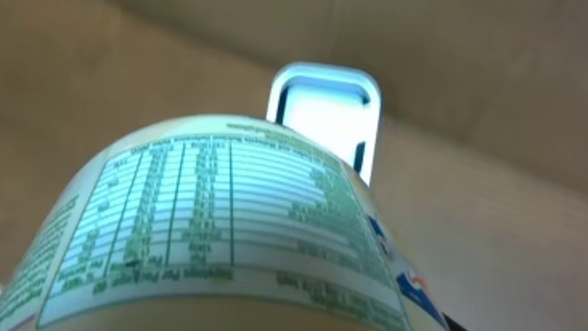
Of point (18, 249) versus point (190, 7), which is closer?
point (18, 249)

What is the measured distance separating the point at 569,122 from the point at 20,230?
473 millimetres

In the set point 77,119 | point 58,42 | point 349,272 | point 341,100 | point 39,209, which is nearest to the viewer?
point 349,272

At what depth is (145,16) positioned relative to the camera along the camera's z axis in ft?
1.899

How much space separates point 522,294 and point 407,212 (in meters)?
0.108

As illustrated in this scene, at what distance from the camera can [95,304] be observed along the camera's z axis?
0.199ft

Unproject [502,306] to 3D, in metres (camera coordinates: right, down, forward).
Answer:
(0.165, 0.112, 0.455)

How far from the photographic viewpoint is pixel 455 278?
1.519 ft

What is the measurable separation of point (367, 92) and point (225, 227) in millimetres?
373

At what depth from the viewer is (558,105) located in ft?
1.360

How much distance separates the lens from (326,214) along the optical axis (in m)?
0.082

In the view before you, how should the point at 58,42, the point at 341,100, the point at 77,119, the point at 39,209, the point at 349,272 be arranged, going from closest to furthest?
the point at 349,272, the point at 341,100, the point at 39,209, the point at 77,119, the point at 58,42

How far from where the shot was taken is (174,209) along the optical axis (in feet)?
0.244

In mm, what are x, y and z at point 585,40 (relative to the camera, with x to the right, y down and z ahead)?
(184, -80, 356)

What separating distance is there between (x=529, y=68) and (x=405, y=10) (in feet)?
0.315

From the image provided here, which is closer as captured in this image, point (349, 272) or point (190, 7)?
point (349, 272)

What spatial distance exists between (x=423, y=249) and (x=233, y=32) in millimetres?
276

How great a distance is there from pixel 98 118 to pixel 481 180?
1.231 feet

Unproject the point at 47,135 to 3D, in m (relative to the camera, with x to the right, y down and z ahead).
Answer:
(-0.253, -0.030, 0.504)

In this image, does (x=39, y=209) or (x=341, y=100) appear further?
(x=39, y=209)

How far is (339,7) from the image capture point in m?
0.429

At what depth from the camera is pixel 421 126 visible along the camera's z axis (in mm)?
515

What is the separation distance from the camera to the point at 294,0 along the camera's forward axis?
0.446 meters
